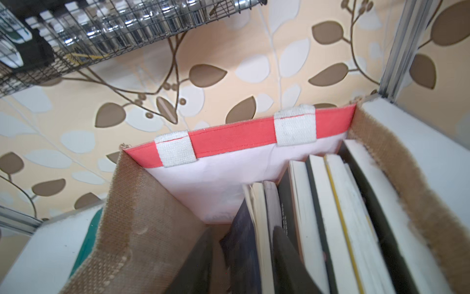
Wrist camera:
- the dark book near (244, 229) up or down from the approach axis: down
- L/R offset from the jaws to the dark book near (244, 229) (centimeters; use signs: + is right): 0.5
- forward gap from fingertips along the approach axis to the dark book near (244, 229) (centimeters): 7.6
